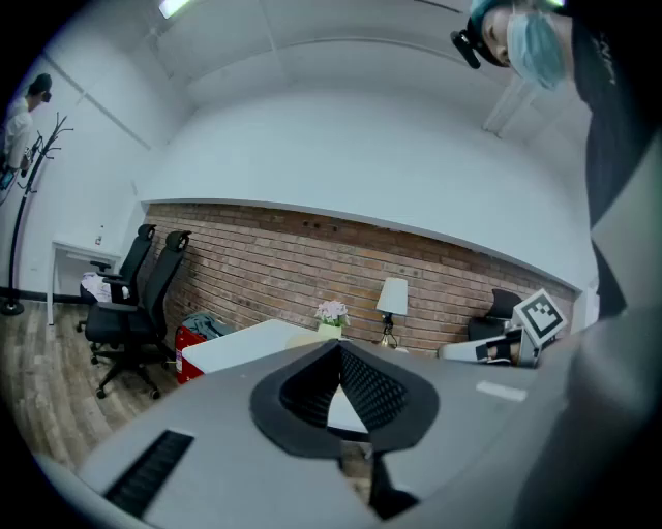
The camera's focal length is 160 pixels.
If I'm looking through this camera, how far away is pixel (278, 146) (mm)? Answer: ~954 millimetres
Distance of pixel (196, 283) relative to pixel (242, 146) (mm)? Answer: ~1168 millimetres
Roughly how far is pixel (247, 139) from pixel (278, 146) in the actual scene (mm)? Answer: ~363 millimetres
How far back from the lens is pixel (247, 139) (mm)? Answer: ~1005 millimetres
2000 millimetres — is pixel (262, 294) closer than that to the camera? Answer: yes
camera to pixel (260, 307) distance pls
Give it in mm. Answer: ~912 millimetres
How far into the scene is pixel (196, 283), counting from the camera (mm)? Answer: ~974 millimetres
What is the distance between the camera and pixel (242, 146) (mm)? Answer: ~996 millimetres
